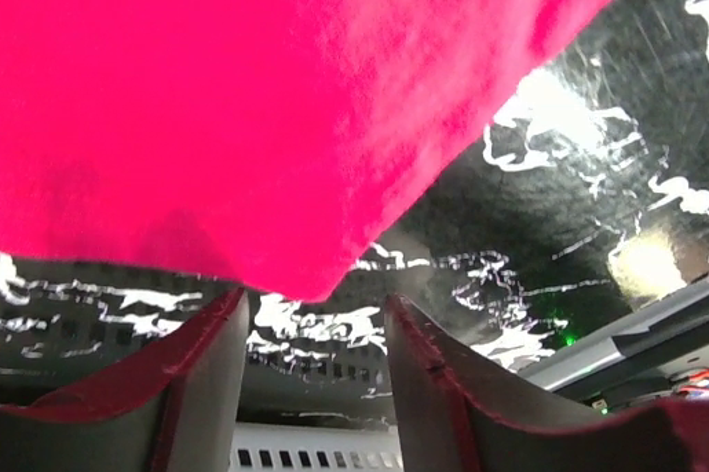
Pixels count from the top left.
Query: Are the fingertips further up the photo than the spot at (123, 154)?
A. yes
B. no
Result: B
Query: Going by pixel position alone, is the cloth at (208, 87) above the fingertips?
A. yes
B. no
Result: A
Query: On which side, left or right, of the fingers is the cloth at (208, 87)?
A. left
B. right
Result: A
